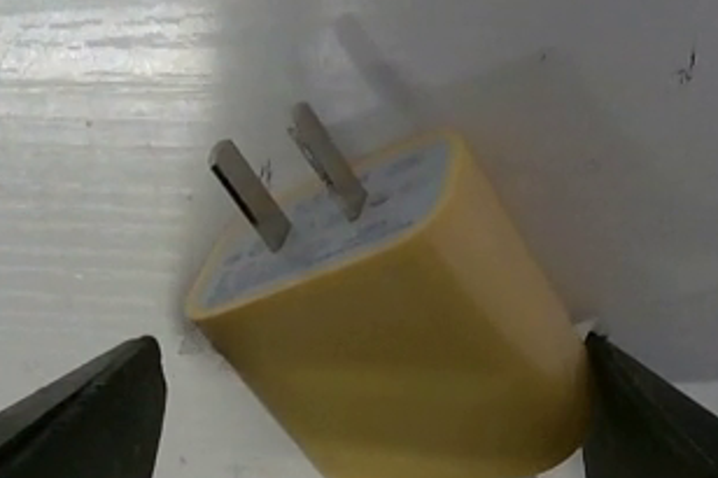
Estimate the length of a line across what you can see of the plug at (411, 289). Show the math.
Physical span ≈ 4.2 cm
Endpoints: (250, 387), (513, 228)
Span in the image = √((513 − 250)² + (387 − 228)²) = 307 px
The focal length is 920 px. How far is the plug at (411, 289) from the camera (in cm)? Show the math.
Distance from the camera = focal length × physical span / span in the image = 920 × 4.2 / 307 = 12.6 cm
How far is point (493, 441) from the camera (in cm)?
12.5
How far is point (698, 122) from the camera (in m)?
0.122
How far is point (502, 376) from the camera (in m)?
0.119
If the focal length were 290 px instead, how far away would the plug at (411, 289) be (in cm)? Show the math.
Distance from the camera = focal length × physical span / span in the image = 290 × 4.2 / 307 = 4.0 cm
